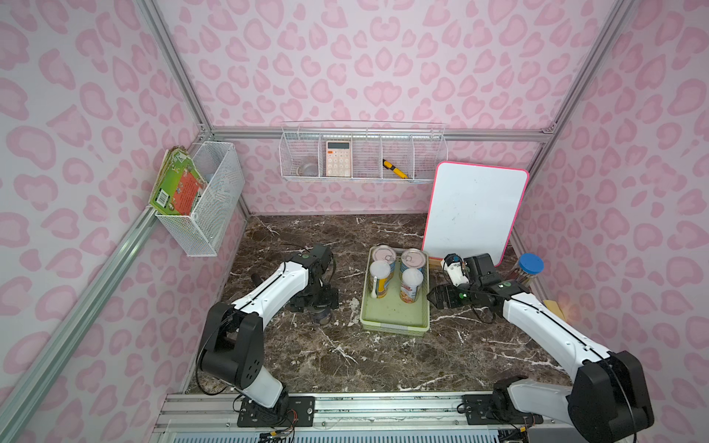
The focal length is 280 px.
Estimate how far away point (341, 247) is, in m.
1.12
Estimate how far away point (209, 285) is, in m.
1.00
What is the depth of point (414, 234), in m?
1.16
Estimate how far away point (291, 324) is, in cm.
91.1
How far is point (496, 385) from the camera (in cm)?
68.4
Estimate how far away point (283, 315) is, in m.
0.93
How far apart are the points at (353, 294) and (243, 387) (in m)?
0.55
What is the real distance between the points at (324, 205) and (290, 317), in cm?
52.5
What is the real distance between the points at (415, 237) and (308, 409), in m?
0.71
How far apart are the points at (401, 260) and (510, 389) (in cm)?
45.8
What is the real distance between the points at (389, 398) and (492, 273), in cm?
45.1
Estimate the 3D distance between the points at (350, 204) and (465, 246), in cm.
54.1
